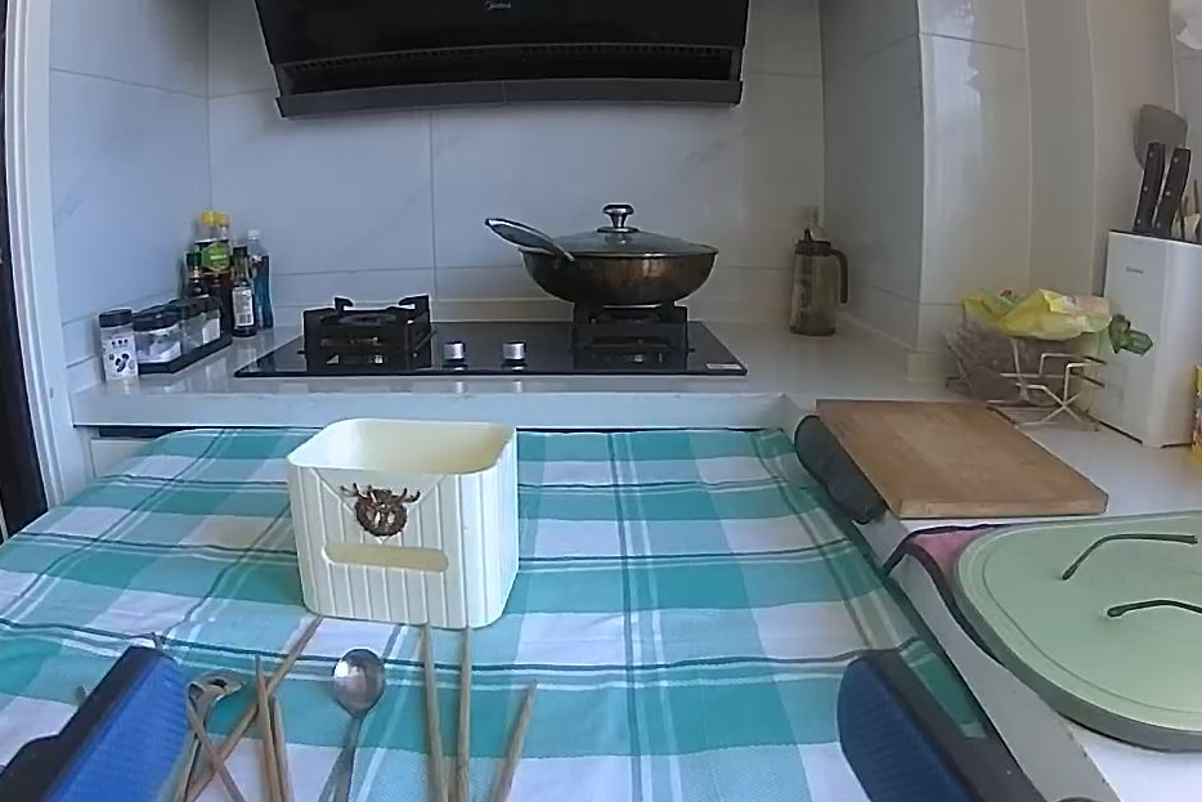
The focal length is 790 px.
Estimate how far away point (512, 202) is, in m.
1.52
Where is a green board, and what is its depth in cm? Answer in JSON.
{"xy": [1126, 680], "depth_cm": 31.5}
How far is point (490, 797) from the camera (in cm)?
40.1
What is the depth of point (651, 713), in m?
0.47
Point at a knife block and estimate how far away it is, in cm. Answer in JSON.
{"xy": [1169, 290], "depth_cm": 66.3}
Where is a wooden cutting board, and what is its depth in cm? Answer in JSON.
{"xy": [933, 458], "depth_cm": 66.3}
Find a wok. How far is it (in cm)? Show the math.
Position in the image: (604, 267)
Edge pixels: (521, 255), (716, 255)
Size in pixels = 716 − 521 = 195 px
True size ≈ 30.1 cm
Distance = focal length × true size / size in pixels = 790 × 30.1 / 195 = 121.9 cm
